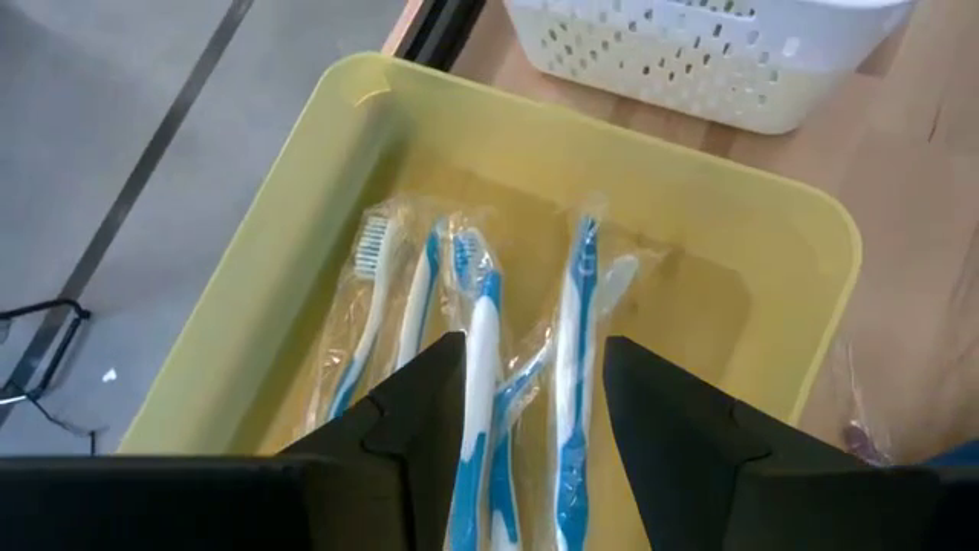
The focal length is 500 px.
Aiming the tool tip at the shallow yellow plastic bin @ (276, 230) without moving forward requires 3.8 inches left and 0.2 inches up.
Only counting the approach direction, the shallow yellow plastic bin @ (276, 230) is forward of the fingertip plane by 3.8 inches.
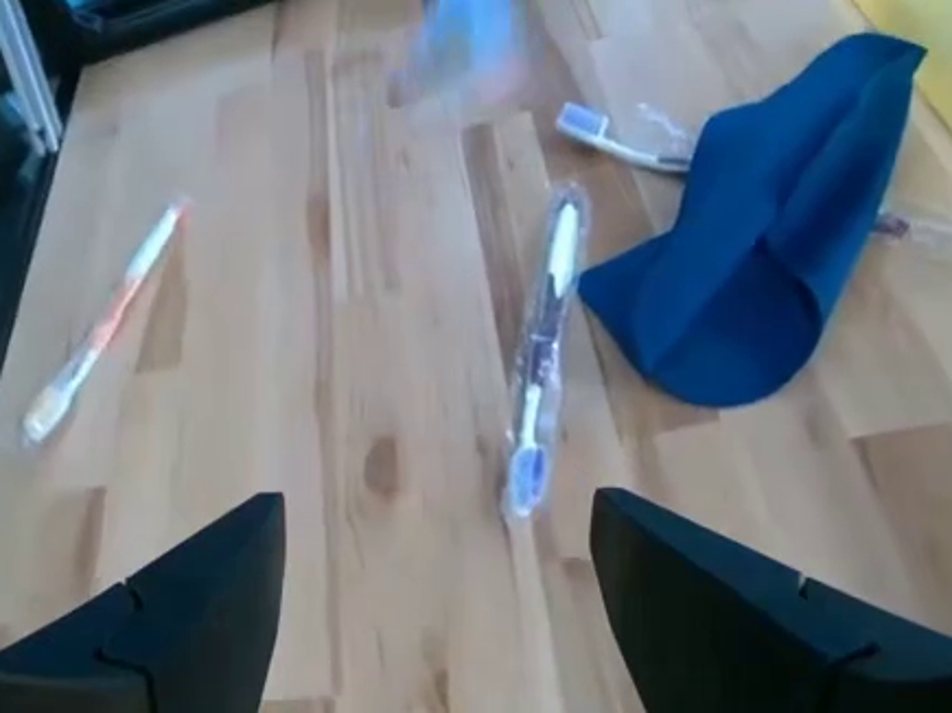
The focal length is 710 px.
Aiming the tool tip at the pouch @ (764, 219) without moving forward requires 6.4 inches right and 0.7 inches up.
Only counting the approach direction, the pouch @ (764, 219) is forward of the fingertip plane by 9.1 inches.
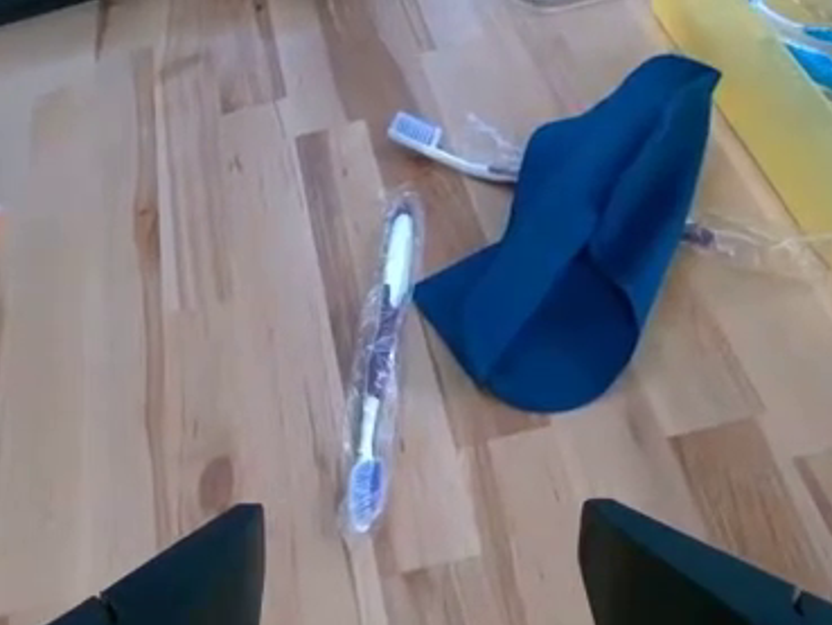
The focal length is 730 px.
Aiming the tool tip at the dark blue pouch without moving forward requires 3.7 inches right and 0.4 inches up.
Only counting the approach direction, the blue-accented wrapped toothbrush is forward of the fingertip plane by 9.2 inches.
